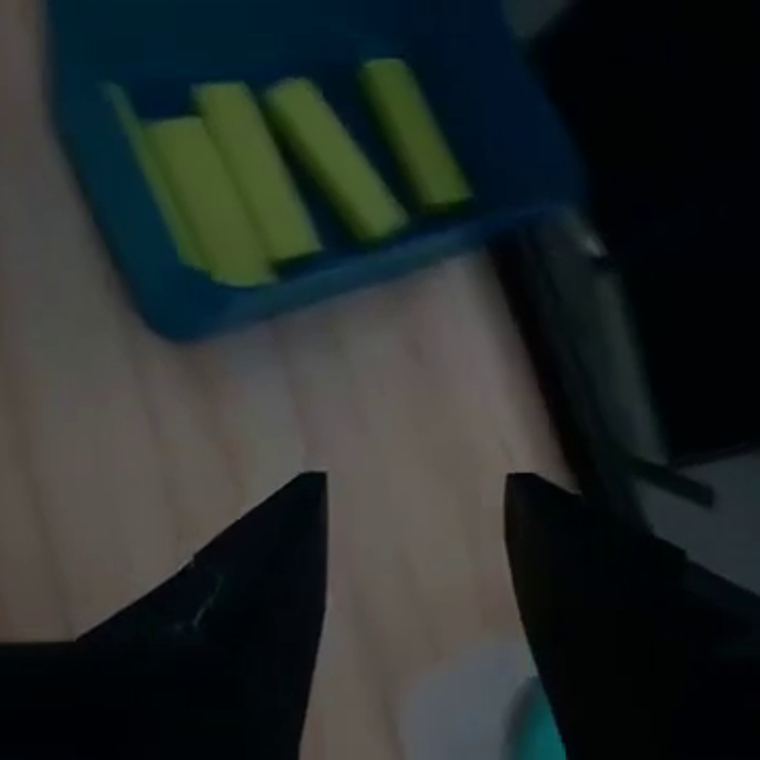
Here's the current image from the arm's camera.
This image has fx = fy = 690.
Seen from the camera, the blue bin at 157,45 lies at a depth of 25 cm.
The actual length of the lime yellow-green block at 326,148 is close to 8 cm.
The camera is separated from the green block at 226,104 by 27 cm.
The lime yellow-green block at 326,148 and the green block at 226,104 are 4 cm apart.
